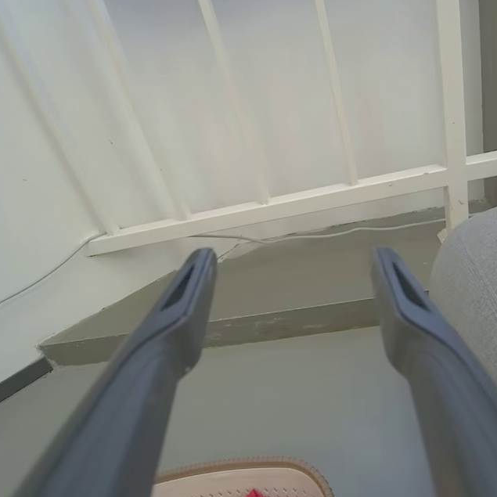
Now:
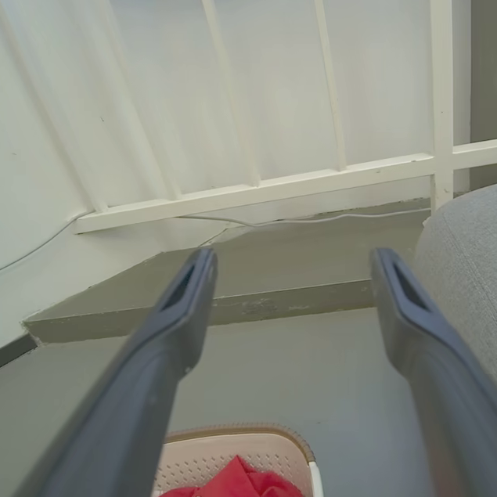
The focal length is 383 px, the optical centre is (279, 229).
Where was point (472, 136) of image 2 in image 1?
[485, 145]
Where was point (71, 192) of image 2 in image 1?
[82, 215]
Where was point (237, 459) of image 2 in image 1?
[254, 492]
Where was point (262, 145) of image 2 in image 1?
[271, 160]
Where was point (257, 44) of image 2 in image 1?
[262, 60]
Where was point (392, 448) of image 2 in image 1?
[414, 476]
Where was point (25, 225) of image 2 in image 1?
[38, 250]
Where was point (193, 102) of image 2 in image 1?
[201, 121]
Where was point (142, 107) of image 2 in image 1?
[149, 130]
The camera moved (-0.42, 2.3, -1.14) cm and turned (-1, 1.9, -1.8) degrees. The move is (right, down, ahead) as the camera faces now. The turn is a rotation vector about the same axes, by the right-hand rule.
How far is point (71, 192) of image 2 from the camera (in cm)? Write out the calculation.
Same point in image 1: (82, 215)
Lens distortion: small
With the camera's turn undone = (82, 215) rotated by (1, -1.9, 1.8) degrees = (66, 201)
Shift in y = 201 - 192 = 9 px, too small to triangulate
Estimated depth: about 89.7 cm
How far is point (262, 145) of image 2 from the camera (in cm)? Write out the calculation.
Same point in image 1: (271, 160)
Lens distortion: small
With the camera's turn undone = (271, 160) rotated by (1, -1.9, 1.8) degrees = (261, 153)
Shift in y = 153 - 145 = 8 px, too small to triangulate
Estimated depth: about 103.5 cm
